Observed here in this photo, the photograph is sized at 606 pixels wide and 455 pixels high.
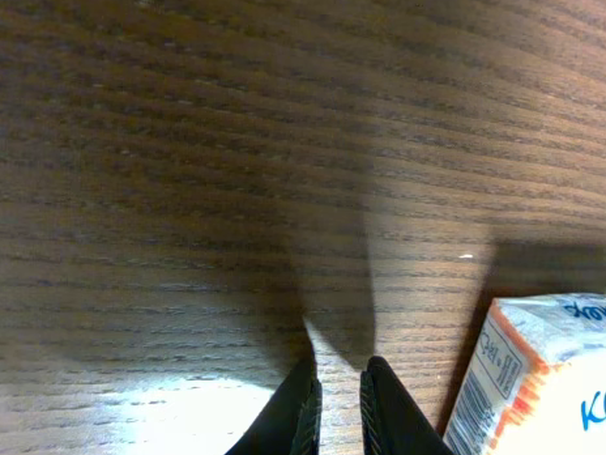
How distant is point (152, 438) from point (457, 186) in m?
0.08

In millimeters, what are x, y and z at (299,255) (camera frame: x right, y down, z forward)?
(0, 5, 80)

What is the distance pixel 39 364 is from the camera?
2.99 inches

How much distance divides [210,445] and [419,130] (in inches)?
3.18

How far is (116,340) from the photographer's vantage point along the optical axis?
0.255 ft

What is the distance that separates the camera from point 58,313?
7.3 cm

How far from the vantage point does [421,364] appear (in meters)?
0.10

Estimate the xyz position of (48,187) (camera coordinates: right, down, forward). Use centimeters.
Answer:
(-3.6, -0.6, 6.4)

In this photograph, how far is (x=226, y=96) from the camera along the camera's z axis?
64 millimetres

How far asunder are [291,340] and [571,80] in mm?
76

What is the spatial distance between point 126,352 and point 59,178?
3.4cm

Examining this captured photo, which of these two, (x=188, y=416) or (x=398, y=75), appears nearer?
(x=398, y=75)

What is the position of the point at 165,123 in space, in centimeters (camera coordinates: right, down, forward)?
(-2.0, -1.5, 6.4)

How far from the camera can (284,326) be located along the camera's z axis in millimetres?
86

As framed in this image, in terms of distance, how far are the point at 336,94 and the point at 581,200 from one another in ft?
0.22

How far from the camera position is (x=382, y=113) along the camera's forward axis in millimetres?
71

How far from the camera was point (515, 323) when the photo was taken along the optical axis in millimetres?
86

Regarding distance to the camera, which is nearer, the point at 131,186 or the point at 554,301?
the point at 131,186

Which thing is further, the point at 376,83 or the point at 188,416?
the point at 188,416

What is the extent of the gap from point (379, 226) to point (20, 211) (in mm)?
58

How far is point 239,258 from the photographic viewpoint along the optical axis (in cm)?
7.7
